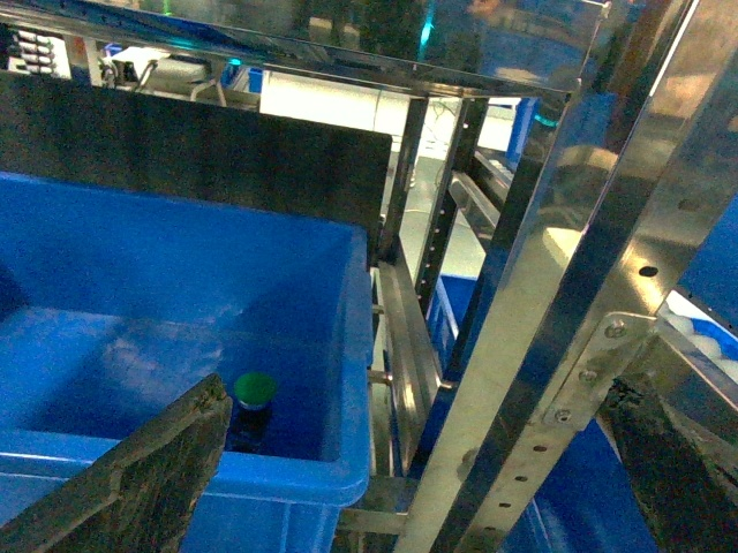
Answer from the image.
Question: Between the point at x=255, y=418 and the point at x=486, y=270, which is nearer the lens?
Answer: the point at x=486, y=270

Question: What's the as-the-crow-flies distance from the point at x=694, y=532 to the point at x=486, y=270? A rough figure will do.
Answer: 22cm

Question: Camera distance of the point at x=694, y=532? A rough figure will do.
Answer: 8cm

